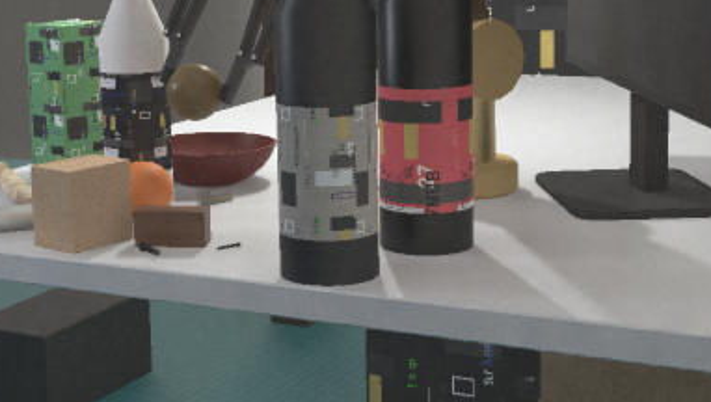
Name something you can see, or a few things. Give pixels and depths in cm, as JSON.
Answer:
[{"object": "block", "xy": [172, 226], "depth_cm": 139.3}, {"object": "bottle", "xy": [326, 118], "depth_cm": 122.3}, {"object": "box", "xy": [64, 90], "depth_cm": 170.6}]

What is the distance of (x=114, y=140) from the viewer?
1551mm

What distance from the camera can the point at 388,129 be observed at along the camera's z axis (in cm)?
134.8

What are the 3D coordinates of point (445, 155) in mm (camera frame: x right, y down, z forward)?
(82, -42, 1338)

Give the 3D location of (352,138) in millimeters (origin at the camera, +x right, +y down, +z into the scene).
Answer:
(-2, -53, 1233)

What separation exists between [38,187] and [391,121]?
34.9 cm

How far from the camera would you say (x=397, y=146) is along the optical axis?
134.3 centimetres

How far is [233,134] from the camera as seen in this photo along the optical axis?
178.0 centimetres

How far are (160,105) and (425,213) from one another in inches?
14.25

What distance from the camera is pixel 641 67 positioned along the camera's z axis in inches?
60.02

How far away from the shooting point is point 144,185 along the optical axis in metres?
1.487

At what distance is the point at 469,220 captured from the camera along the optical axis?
137.3cm

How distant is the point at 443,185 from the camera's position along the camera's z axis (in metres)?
1.343

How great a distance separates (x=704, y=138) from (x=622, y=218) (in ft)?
1.682
